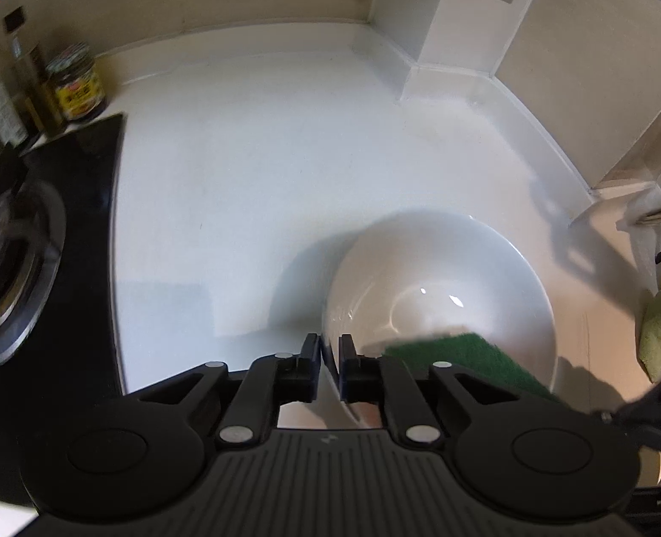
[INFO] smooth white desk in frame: 1.
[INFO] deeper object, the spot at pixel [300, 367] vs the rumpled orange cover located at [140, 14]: Not in view.
